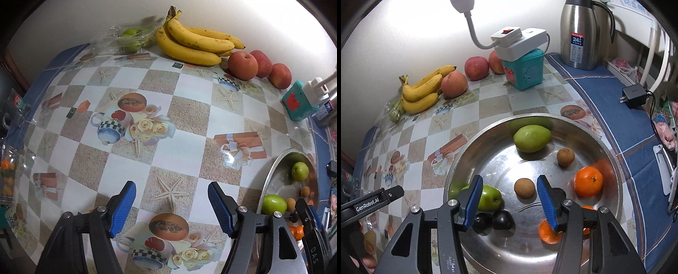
From where the picture was taken, the bowl at pixel 270,176 is about 141 millimeters away.
Measured from the camera, the surface at 213,250 is 137 millimeters away.
In this image, the depth of the surface at 94,54 is roughly 268 millimeters.
The vector from the surface at 236,174 to the bowl at pixel 270,176 has a length of 54 millimeters.
From the camera's viewpoint, the farther of the surface at 167,130 and the surface at 163,247 is the surface at 167,130.
The distance between the lens and the surface at 253,75 is 213 millimeters.
